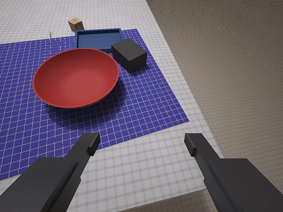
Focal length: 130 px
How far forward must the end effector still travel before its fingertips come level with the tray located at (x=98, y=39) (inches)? 13.6 in
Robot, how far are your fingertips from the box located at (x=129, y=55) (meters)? 0.244 m
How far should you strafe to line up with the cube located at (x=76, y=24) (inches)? 7.9 in left
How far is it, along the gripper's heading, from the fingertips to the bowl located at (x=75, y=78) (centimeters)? 21.0 cm
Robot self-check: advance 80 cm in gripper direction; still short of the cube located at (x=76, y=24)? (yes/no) no
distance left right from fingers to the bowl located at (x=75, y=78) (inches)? 6.2 in left
